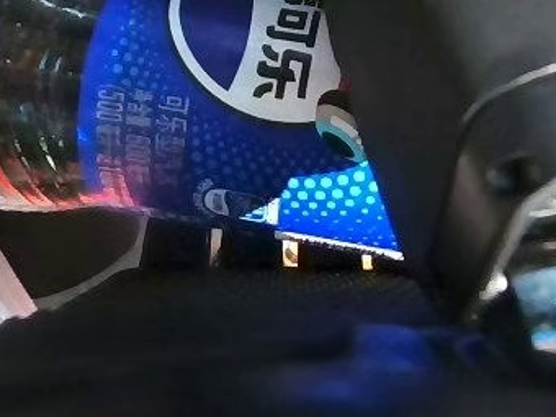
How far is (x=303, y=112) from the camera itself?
3.11 inches

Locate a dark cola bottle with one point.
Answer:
[105, 110]

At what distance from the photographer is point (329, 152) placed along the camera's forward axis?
0.264ft

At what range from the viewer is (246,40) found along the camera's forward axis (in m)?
0.08

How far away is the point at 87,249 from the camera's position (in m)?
0.21

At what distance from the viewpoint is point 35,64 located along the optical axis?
82 mm

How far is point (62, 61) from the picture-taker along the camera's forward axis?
0.08 metres

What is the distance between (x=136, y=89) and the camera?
0.268 ft

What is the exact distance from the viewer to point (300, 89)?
79 mm
